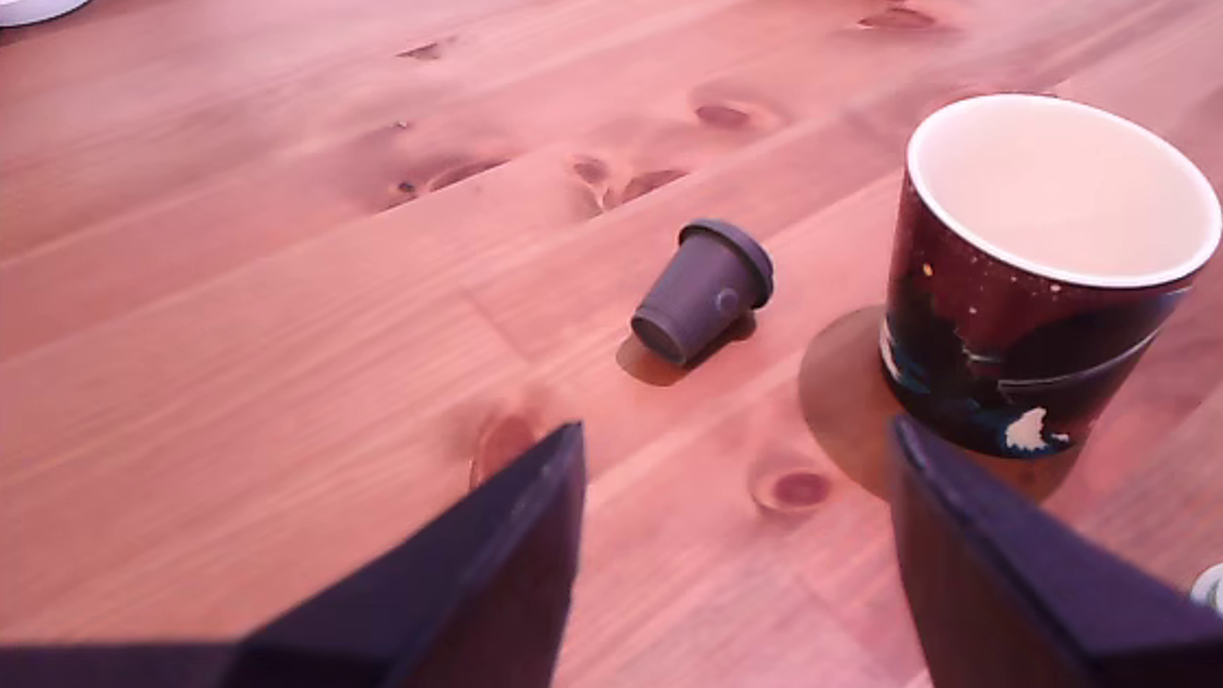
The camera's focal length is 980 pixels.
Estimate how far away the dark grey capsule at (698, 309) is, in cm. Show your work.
Physical size ≈ 4.7 cm
Edge pixels: (668, 363), (743, 232)
Size in pixels = √((743 - 668)² + (363 - 232)²) = 151 px
Depth = focal length × physical size / size in pixels = 980 × 4.7 / 151 = 30.5 cm
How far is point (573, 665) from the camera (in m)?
0.239
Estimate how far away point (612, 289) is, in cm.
33.5
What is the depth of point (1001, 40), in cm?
48.4
